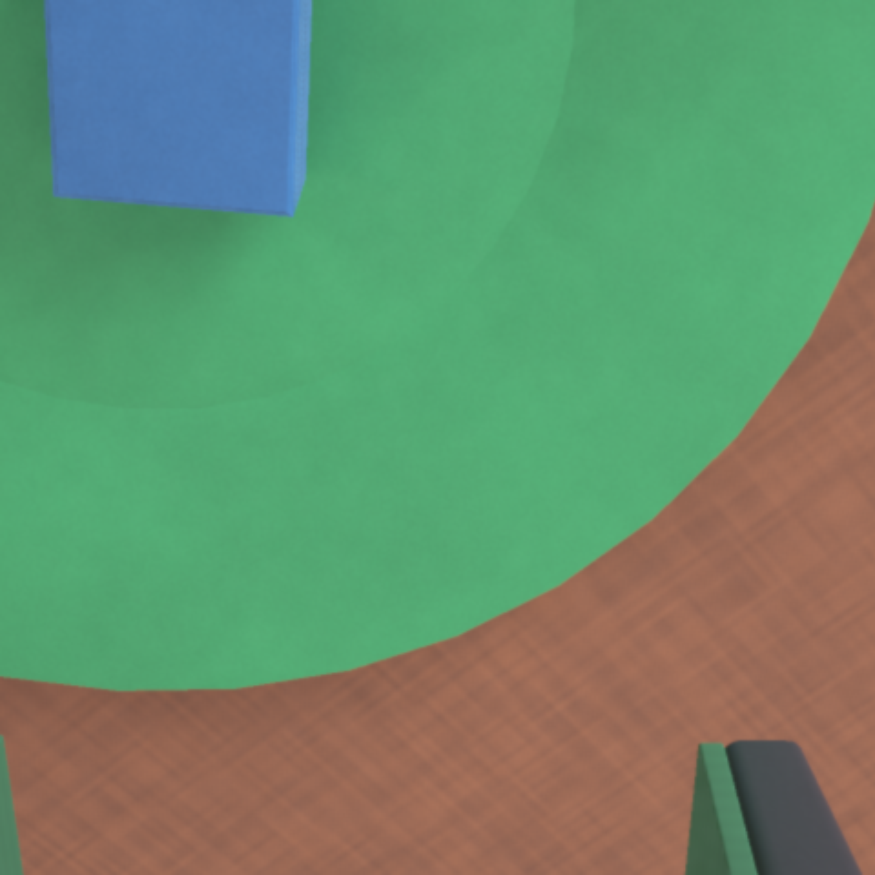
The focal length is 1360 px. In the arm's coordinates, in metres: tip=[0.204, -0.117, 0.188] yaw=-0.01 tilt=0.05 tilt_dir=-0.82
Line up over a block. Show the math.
Block: pixel (179, 102)
Where the gripper would land: (393, 340)
Error right in the picture ~ -0.029 m
Error up in the picture ~ 0.046 m
Picture right, in the arm's axes = (cos(yaw), sin(yaw)) = (cos(-0.01), sin(-0.01)) = (1.000, -0.010)
Picture up, in the arm's axes = (-sin(yaw), cos(yaw)) = (0.010, 1.000)
Move = error right * picture right + error up * picture up = -0.029 * (1.000, -0.010) + 0.046 * (0.010, 1.000) = (-0.029, 0.046) m
Target = tip + move = (0.204, -0.117) + (-0.029, 0.046) = (0.175, -0.071) m
Length of the move = sqrt((-0.029)**2 + 0.046**2) = 0.054 m
Lined up before moving (within 0.02 m)? 0.054 >= 0.02, so no
